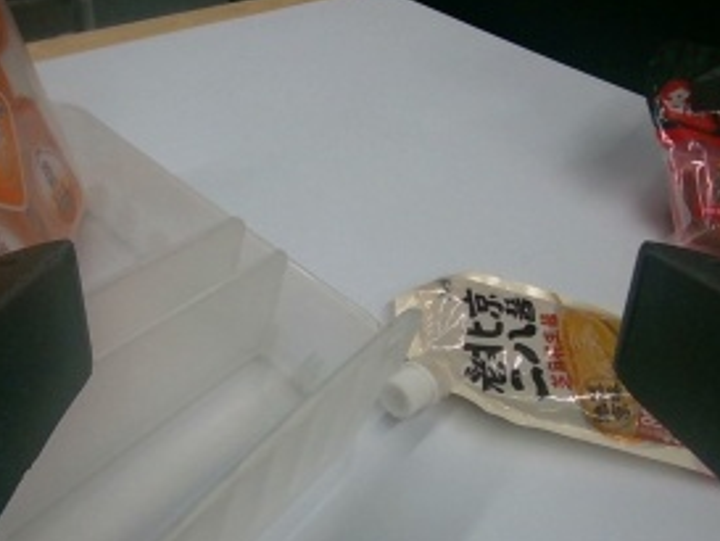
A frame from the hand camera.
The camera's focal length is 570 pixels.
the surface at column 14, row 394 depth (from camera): 71 millimetres
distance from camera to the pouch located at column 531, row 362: 268 millimetres
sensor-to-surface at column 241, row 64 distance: 464 millimetres
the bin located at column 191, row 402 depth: 225 millimetres
